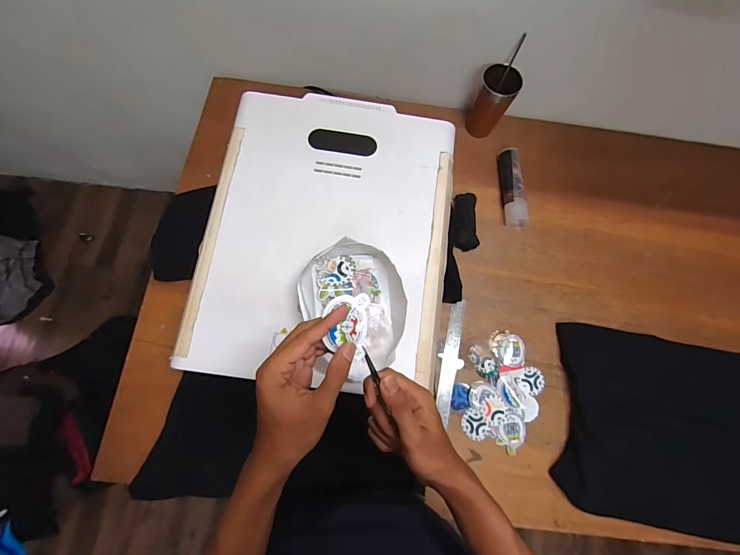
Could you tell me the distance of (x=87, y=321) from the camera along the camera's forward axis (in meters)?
1.501

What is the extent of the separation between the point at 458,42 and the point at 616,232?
0.578 meters

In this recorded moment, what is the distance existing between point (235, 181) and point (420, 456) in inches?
20.06

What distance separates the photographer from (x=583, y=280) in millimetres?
767

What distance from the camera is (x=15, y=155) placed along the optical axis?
5.345ft

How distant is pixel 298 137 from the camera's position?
0.622m

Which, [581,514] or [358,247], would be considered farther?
[581,514]

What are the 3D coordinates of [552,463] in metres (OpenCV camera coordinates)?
(0.349, 0.356, 0.668)

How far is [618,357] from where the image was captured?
0.986 meters

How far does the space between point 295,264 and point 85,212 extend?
1.586 meters

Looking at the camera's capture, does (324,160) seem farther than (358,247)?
Yes

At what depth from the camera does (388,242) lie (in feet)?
1.936

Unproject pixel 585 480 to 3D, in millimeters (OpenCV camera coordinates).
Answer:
(398, 374, 643)

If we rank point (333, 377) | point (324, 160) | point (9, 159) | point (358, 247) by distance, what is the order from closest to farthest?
point (333, 377)
point (358, 247)
point (324, 160)
point (9, 159)

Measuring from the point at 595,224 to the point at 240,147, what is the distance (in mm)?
787

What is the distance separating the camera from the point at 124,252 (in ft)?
5.264

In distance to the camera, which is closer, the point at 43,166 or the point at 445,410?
the point at 445,410

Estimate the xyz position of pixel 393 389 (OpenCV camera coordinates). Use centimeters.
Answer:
(2.3, 11.0, 34.2)

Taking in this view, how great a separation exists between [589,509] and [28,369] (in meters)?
1.221

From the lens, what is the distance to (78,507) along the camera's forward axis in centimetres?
123.6

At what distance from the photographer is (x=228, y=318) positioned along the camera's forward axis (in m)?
0.545

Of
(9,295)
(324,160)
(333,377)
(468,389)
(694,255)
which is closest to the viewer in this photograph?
(333,377)

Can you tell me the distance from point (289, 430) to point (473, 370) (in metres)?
0.488
